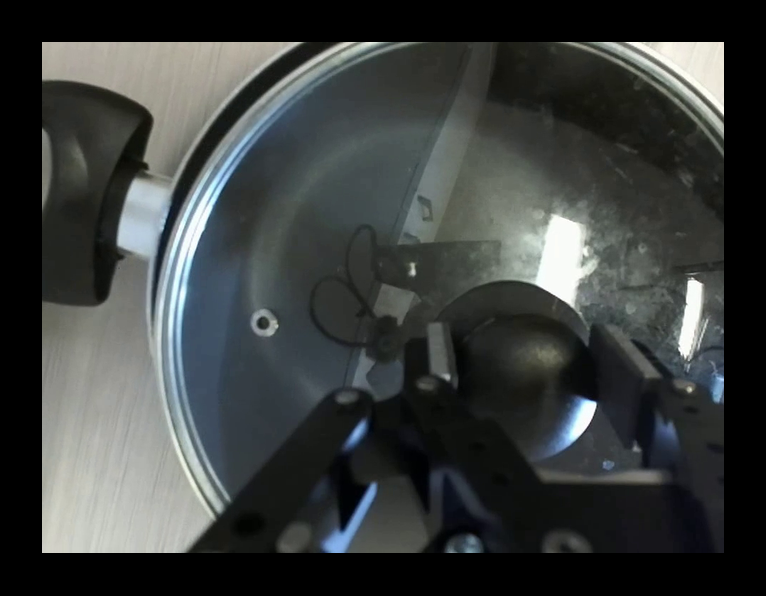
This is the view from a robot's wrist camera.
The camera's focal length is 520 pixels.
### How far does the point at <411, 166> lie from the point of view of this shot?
19.9 centimetres

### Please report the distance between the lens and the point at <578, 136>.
19.5 centimetres

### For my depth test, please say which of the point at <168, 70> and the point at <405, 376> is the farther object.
The point at <168, 70>

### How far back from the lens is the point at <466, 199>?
20.0 centimetres

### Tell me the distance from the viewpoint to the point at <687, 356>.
20.1 centimetres

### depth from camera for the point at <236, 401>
21.0 centimetres

